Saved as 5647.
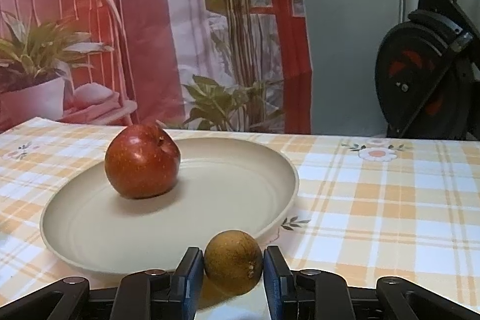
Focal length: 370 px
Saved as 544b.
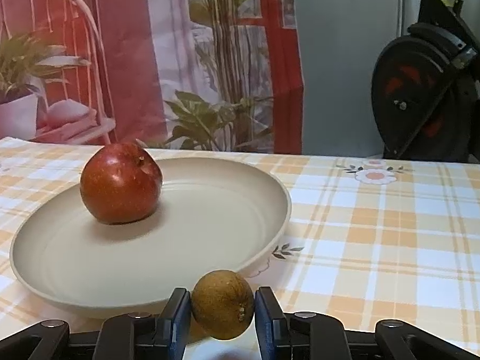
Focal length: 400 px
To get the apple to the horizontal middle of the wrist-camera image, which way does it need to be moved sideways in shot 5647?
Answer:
right
